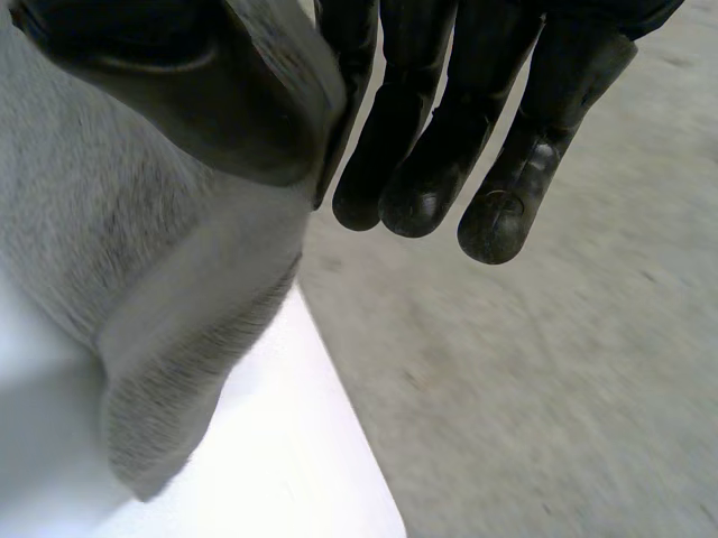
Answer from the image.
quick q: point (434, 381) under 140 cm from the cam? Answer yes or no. Yes
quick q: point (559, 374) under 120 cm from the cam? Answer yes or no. Yes
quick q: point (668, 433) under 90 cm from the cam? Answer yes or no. Yes
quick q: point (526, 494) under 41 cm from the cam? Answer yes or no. No
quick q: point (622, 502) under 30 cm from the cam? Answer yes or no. No
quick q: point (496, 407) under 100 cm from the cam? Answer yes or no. Yes
